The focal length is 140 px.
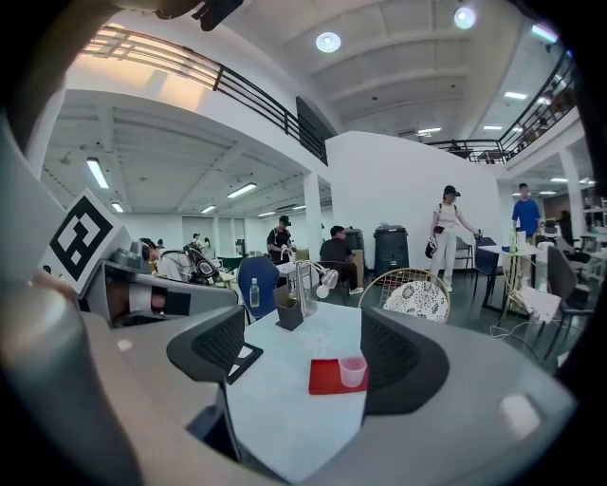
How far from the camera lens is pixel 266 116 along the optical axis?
1.976 m

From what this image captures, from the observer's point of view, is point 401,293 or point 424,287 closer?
point 424,287

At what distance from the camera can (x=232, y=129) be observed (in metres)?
1.378

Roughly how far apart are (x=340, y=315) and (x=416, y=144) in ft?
11.706

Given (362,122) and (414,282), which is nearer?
(414,282)

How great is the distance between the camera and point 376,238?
7.807ft

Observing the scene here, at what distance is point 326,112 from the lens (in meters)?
3.652

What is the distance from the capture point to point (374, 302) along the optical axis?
1763 mm

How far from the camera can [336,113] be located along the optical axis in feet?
13.596

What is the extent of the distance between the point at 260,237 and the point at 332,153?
375.4 cm

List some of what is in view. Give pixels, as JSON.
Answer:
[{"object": "cup", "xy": [353, 370]}]

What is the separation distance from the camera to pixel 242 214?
520.8 centimetres

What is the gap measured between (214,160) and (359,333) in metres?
3.218

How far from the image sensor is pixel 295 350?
38.3 cm

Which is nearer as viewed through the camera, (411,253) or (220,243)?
(411,253)

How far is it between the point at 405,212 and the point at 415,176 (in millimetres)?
772

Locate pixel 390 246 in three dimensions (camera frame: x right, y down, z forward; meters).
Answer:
(1.451, 0.114, 2.143)

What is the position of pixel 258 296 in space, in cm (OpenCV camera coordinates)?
(-36.9, 48.6, 114.4)
